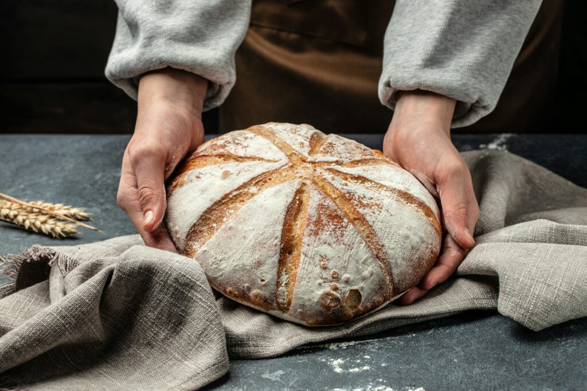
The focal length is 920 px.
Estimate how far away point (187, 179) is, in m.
0.875
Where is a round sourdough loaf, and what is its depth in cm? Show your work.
Pixel: (303, 221)
Edges: (167, 193), (437, 251)
Span in the image = sqrt((437 - 167)^2 + (251 - 193)^2) = 276 px
True span: about 24.5 cm
Depth = focal length * true span / span in the image = 920 * 24.5 / 276 = 81.7 cm
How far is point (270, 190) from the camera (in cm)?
82.8
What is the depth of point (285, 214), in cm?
81.1
